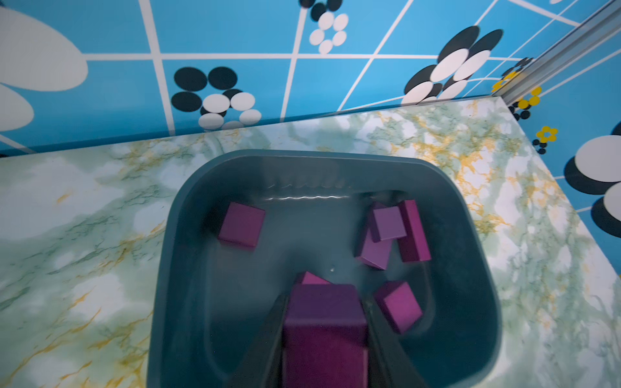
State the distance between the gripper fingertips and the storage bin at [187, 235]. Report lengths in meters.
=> Approx. 0.102 meters.
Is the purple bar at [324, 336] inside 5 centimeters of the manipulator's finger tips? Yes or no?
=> Yes.
